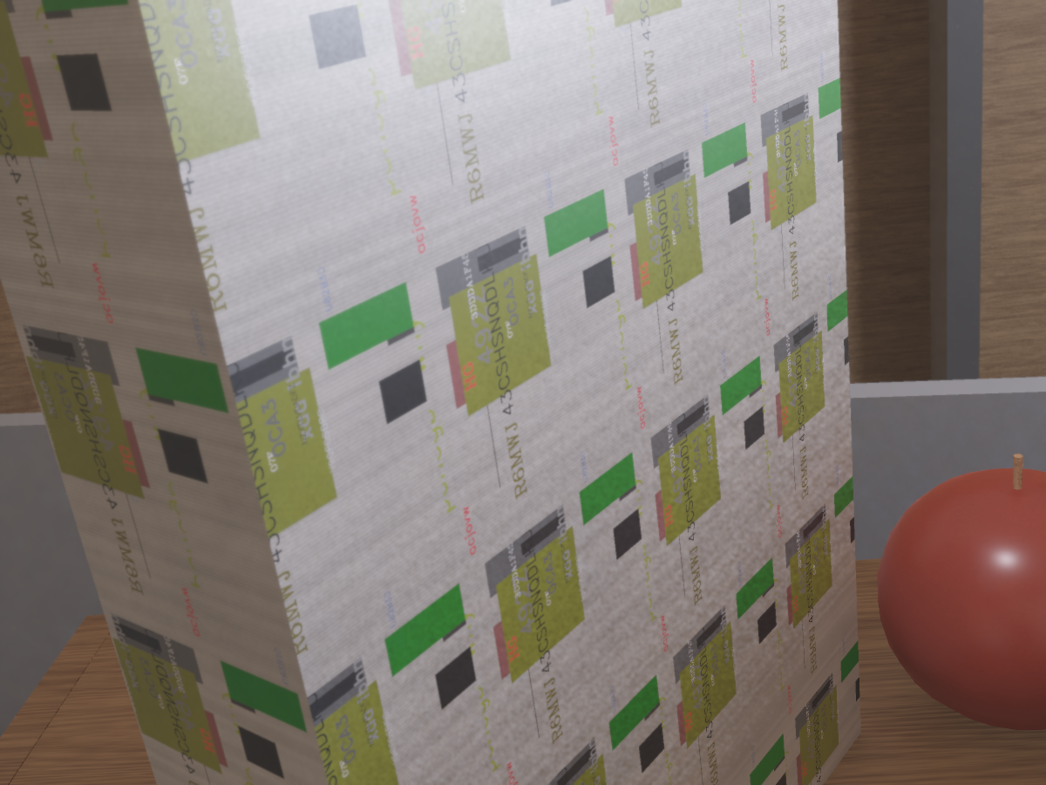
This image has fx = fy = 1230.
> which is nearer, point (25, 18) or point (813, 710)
Looks like point (25, 18).
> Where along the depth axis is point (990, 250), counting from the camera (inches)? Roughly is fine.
102 inches from the camera.
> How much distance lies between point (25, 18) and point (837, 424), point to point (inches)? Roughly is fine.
approx 9 inches
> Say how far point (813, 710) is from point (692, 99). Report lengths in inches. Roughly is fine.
Somewhere around 7 inches.
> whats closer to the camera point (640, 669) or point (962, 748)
Point (640, 669) is nearer the lens.
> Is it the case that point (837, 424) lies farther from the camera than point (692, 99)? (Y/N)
Y
